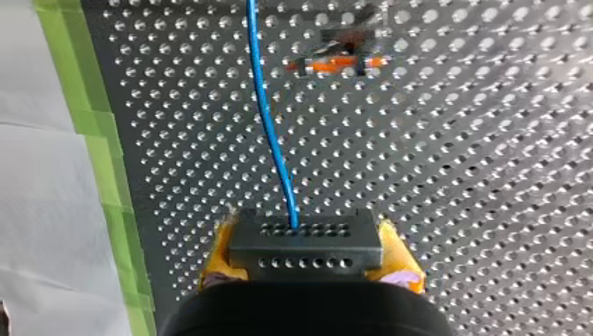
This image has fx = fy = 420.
### Nearer to camera: the connector @ <305, 242>, or the black table @ <453, 174>?
A) the black table
B) the connector
B

### The spot at <130, 129> closer than the spot at <154, 18>?
A) No
B) Yes
A

### Tell me how far into the scene the spot at <427, 49> sits, measured from the camera.
A) 31.5 cm
B) 18.2 cm
C) 6.1 cm
D) 10.5 cm
A

### Does the spot at <339, 65> appear deeper in the image than the spot at <133, 130>?
A) No
B) Yes
A

### Determine whether the spot at <406, 16> is located at a distance greater than 10 cm from the camera.
A) No
B) Yes
B

